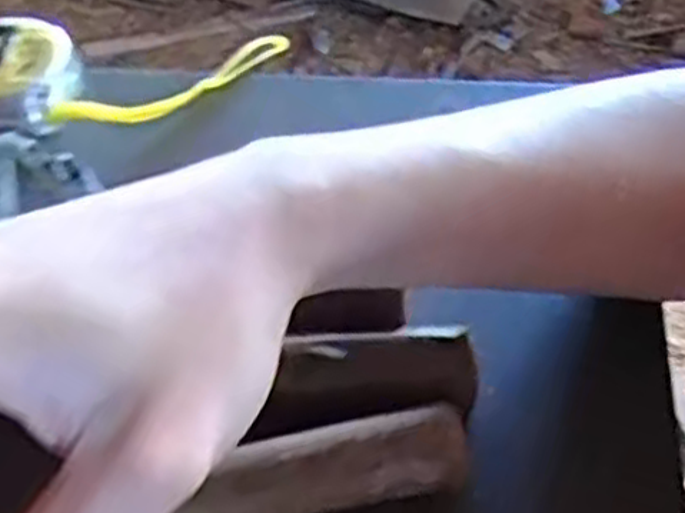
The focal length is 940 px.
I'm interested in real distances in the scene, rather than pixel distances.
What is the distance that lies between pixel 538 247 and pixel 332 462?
0.095m

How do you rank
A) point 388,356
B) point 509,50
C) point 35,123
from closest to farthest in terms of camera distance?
point 388,356 → point 35,123 → point 509,50

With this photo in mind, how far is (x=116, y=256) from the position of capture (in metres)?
0.219

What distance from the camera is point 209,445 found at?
0.217 metres

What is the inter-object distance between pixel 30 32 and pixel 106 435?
1.021ft

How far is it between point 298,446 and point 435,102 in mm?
215

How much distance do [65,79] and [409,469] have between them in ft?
0.863

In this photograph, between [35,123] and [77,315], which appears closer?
[77,315]

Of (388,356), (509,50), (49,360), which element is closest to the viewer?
(49,360)

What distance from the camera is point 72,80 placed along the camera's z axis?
468 millimetres

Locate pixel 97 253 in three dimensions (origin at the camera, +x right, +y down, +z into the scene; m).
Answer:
(-0.052, -0.001, 0.218)

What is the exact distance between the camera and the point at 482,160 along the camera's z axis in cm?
27.5

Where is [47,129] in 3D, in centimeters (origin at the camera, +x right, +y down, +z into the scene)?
(-13.0, -5.8, 45.4)

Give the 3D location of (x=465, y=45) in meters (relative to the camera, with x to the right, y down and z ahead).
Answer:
(0.223, -0.384, 1.686)

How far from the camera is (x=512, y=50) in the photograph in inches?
66.04

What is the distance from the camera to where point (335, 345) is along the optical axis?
0.331m

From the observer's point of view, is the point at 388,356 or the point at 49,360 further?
the point at 388,356

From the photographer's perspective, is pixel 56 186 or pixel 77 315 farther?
pixel 56 186

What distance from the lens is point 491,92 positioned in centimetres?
45.9

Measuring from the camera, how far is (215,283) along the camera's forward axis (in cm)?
22.9

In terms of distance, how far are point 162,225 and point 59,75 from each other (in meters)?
0.260

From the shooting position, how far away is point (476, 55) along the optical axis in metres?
1.688
